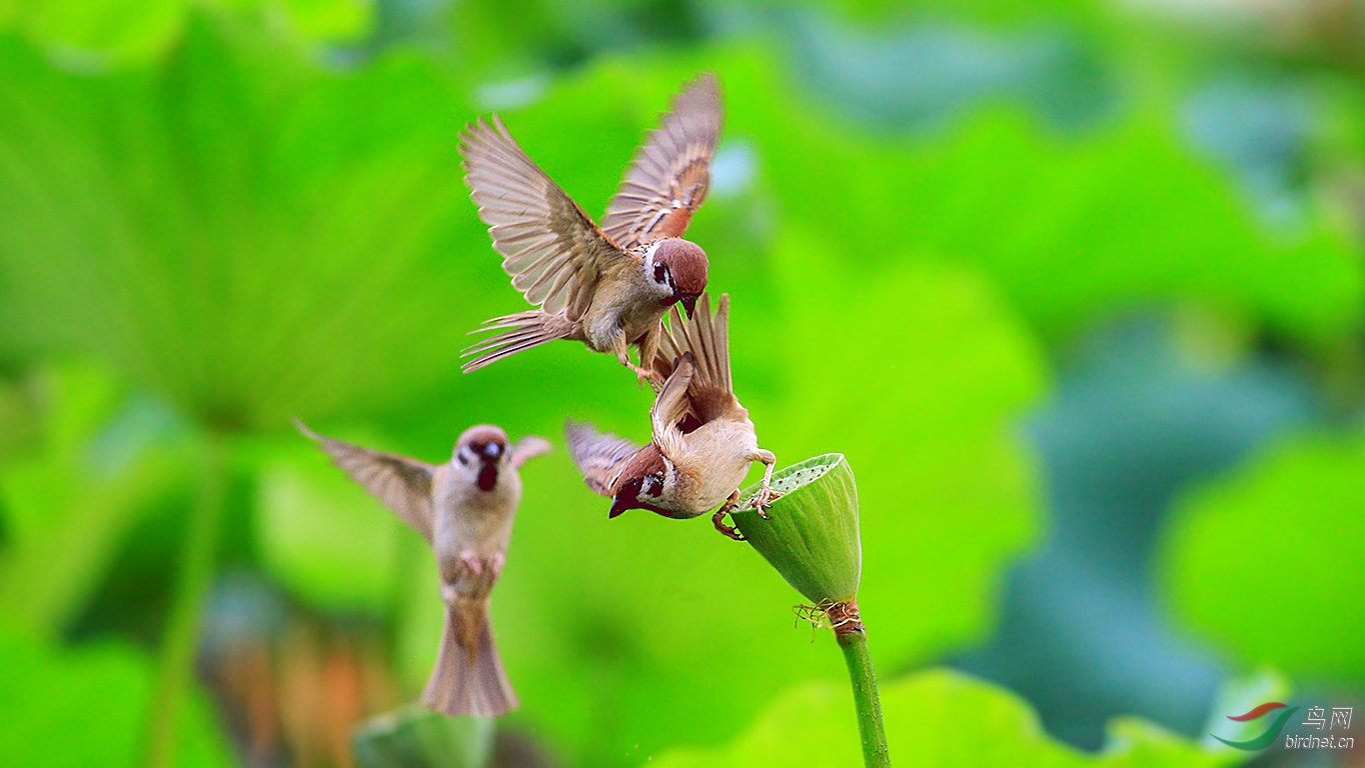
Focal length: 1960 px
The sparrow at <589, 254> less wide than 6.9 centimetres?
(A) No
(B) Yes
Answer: A
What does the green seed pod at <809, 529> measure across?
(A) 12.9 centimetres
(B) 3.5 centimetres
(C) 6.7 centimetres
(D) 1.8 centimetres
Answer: C
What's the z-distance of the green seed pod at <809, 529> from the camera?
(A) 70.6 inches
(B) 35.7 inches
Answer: B
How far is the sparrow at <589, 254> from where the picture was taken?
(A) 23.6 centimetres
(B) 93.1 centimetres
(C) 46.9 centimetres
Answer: B
